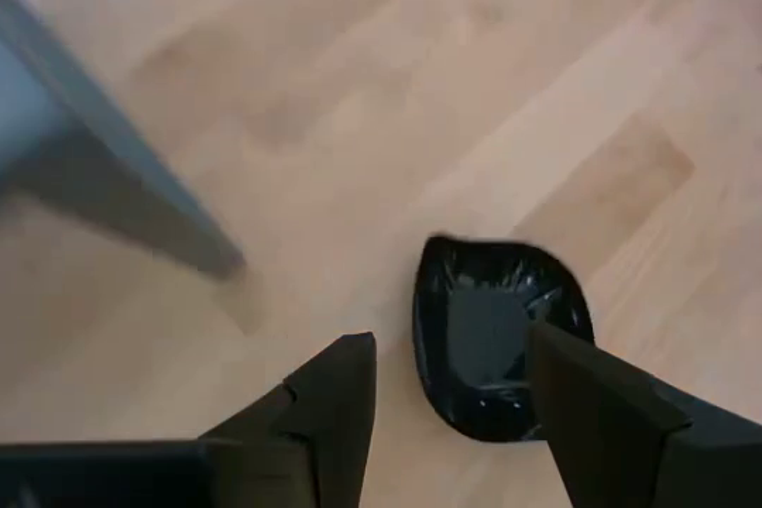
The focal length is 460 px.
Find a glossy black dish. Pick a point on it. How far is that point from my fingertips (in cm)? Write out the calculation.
Where the fingertips would meet: at (446, 338), depth ≈ 11.0 cm
Glossy black dish: at (498, 335), depth ≈ 20.7 cm
Ahead = object depth - fingertip depth = 20.7 - 11.0 = 9.7 cm
Right of the fingertips ≈ 3.3 cm
Down from the fingertips ≈ 1.6 cm
Distance = sqrt(ahead^2 + right^2 + down^2) = sqrt(9.7^2 + 3.3^2 + 1.6^2) = 10.4 cm
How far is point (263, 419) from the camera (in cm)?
6.3
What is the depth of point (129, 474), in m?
0.04
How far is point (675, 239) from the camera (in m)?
0.26
